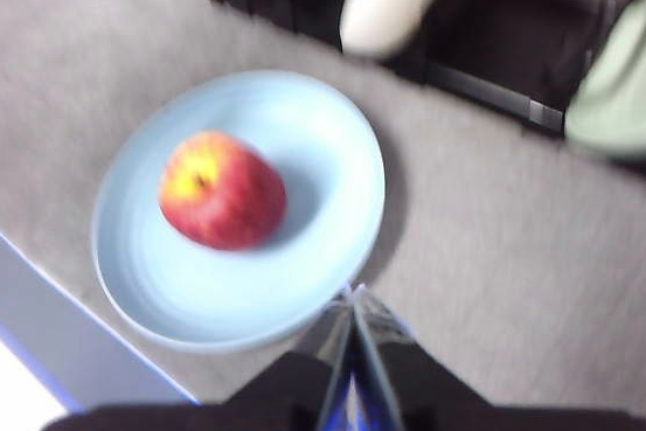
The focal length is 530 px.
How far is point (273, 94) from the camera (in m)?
0.40
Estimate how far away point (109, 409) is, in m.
0.06
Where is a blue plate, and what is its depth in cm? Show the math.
Position in the image: (323, 157)
Endpoints: (125, 314), (355, 104)
Span in the image = sqrt((355 - 125)**2 + (314 - 104)**2) = 311 px
Actual span ~ 20.3 cm
Depth = focal length * actual span / span in the image = 530 * 20.3 / 311 = 34.6 cm
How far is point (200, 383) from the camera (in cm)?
32.4
